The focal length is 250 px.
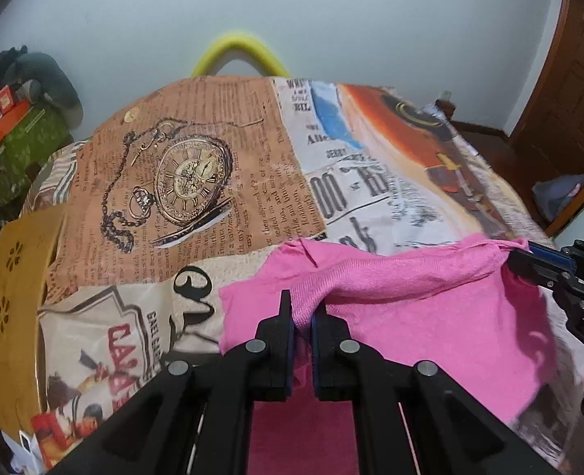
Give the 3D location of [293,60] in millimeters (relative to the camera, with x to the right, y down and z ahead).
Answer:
(-5, -833, 971)

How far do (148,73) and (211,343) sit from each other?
123.4cm

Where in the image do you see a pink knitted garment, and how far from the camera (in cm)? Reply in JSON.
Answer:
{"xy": [432, 323], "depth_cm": 14.0}

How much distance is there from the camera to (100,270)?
254mm

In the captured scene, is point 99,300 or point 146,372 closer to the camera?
point 146,372

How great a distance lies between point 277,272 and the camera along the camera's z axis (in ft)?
0.704

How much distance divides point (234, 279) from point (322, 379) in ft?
0.605

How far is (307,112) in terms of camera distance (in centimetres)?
39.1

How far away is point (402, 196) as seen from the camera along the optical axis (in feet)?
0.818

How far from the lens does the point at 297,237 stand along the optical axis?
0.867ft

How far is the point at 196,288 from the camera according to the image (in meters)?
0.238

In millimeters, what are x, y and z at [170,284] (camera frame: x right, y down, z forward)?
(-143, 55, 265)

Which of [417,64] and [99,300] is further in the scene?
[417,64]

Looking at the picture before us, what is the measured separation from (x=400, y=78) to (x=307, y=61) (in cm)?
54.5

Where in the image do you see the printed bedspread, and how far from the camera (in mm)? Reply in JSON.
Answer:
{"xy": [204, 184], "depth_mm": 315}

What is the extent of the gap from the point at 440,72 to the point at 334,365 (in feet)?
5.450

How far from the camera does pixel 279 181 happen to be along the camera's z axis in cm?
30.7

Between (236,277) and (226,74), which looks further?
(226,74)

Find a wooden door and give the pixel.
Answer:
(575, 78)

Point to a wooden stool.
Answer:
(13, 310)

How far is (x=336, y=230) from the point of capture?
0.828 ft

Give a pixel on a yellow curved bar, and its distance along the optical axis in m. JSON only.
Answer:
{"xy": [238, 41], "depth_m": 0.825}
